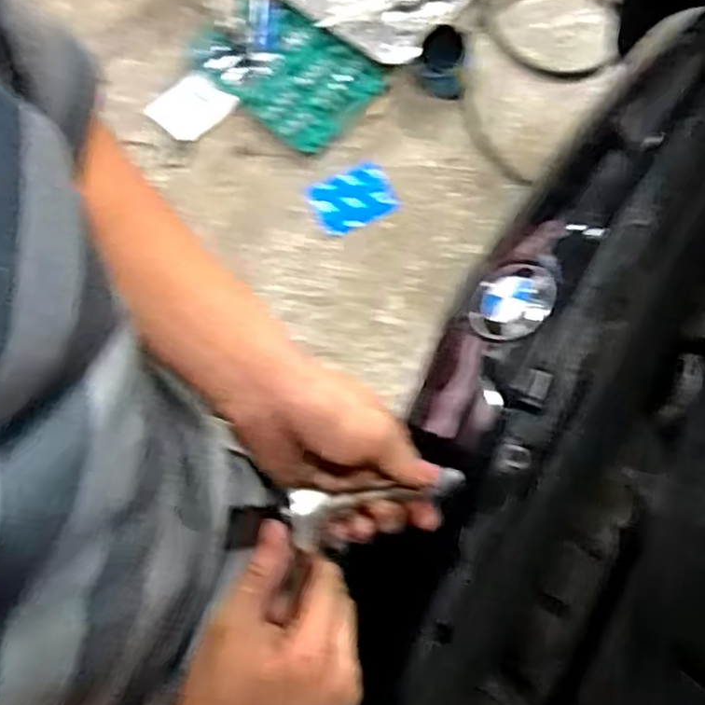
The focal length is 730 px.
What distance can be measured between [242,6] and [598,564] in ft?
5.30

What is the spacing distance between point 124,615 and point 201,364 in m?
0.13

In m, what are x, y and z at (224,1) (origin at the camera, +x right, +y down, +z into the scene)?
(-0.290, -0.839, 1.808)

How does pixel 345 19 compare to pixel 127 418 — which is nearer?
pixel 127 418

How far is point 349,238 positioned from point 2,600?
1.37 meters

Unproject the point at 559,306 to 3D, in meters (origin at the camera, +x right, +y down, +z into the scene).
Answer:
(0.195, -0.043, 0.656)

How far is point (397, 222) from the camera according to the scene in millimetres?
1601

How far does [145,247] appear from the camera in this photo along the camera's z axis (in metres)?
0.40

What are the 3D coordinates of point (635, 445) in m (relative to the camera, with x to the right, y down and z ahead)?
(0.253, 0.083, 0.618)

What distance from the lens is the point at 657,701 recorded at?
57.2 centimetres

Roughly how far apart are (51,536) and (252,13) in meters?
1.70

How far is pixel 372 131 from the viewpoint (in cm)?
165.3

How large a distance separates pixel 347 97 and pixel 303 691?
1.49 meters

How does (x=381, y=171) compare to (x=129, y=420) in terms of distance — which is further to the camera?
(x=381, y=171)

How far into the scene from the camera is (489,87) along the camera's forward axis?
63.57 inches

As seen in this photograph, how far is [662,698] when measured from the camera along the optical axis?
1.876ft

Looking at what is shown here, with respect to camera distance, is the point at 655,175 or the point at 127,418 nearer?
the point at 127,418

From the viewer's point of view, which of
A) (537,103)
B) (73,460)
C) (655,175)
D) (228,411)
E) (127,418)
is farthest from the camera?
(537,103)

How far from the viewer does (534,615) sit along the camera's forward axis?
62.5 cm

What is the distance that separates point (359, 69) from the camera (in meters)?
1.68

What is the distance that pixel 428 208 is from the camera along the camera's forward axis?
1.59 m

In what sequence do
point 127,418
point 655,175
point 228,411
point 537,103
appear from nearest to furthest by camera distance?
point 127,418 < point 228,411 < point 655,175 < point 537,103

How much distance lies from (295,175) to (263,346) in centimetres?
131.5
